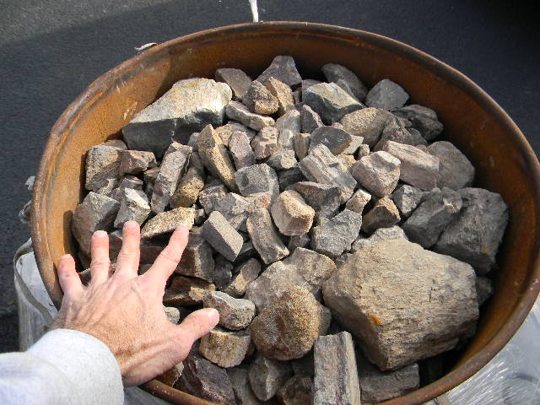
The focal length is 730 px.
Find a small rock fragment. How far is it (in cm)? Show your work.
Position in the image: (330, 101)
Opposite edges: (302, 93), (359, 109)
Apparent span = sqrt((359 - 302)^2 + (109 - 93)^2) = 59 px
True span: about 8.6 cm
Distance from the camera = focal length * true span / apparent span = 730 * 8.6 / 59 = 106.4 cm
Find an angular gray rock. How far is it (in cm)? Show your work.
Position in the image: (390, 301)
Opposite edges: (324, 296), (477, 308)
Apparent span = sqrt((477 - 324)^2 + (308 - 296)^2) = 153 px
True span: about 17.9 cm
Distance from the camera = focal length * true span / apparent span = 730 * 17.9 / 153 = 85.4 cm
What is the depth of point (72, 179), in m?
0.95
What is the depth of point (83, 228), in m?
0.92
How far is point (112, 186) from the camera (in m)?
0.99
